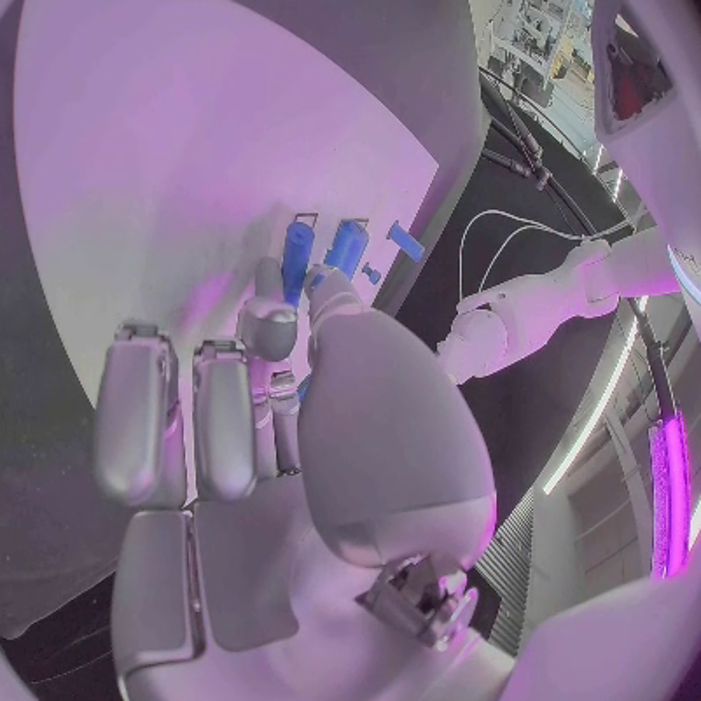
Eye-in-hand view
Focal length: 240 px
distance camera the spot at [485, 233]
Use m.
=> That's 0.634 m.
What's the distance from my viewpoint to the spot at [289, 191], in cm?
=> Roughly 11.2 cm.
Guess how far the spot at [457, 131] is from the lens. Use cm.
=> Roughly 28.0 cm.
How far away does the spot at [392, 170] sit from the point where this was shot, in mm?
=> 192 mm.
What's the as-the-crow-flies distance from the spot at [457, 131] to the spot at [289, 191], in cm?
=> Somewhere around 32.5 cm.
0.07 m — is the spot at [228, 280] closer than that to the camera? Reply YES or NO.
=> NO.
